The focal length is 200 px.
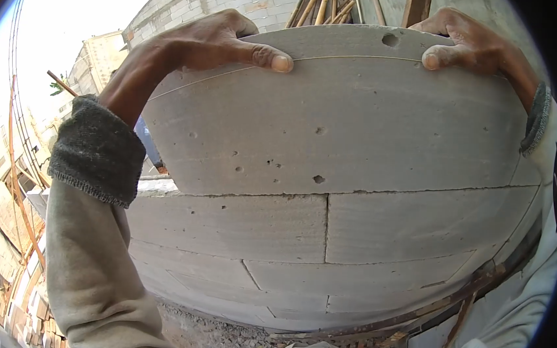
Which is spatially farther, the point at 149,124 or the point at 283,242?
the point at 283,242

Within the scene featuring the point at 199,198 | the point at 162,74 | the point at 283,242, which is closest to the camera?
the point at 162,74

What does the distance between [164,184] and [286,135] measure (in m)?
0.288

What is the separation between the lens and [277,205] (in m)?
0.292

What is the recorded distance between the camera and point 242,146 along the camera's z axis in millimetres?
235

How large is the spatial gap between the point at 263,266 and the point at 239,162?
11.35 inches

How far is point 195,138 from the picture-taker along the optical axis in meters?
0.237

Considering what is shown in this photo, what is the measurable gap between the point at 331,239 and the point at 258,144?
0.210 m

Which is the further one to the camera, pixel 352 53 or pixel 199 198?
pixel 199 198

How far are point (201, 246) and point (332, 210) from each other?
1.031ft

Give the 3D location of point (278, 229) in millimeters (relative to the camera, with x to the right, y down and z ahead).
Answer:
(1, 94, 330)

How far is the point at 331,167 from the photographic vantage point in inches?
9.24

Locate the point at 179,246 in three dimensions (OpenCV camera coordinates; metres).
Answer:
(-0.256, 0.187, 0.455)

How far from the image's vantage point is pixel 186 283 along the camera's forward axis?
686mm

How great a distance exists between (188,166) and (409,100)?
292 mm

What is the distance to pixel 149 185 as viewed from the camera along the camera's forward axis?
0.371 m

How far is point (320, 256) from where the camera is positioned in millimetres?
367

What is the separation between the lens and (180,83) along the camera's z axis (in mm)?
194

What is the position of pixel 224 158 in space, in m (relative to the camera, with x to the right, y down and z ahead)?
(-0.068, -0.021, 0.249)

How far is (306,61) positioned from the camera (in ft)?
0.550

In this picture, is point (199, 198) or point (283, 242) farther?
point (283, 242)

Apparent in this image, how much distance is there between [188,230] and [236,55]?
1.180ft

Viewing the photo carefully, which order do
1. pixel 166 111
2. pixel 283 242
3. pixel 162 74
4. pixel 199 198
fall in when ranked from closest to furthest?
1. pixel 162 74
2. pixel 166 111
3. pixel 199 198
4. pixel 283 242
